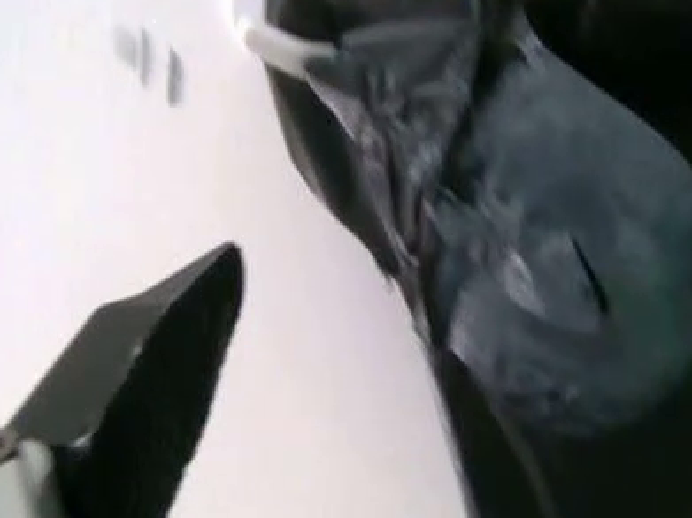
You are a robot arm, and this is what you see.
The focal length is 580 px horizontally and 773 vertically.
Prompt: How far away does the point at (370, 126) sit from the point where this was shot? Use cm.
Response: 13.8

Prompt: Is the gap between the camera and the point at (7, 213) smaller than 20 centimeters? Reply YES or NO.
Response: NO

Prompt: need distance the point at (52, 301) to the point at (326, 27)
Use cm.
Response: 23.9

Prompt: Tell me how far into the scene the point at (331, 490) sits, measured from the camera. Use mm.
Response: 285

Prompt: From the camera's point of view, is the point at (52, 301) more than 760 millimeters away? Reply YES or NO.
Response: NO

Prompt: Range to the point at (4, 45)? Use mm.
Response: 254

